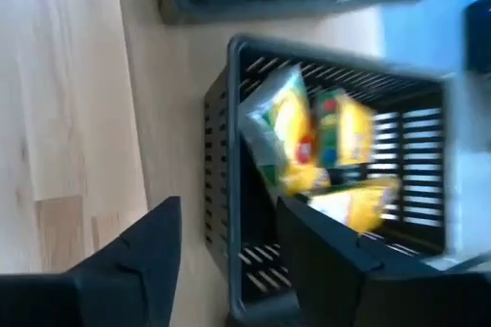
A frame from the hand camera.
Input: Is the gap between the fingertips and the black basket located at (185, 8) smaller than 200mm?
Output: yes
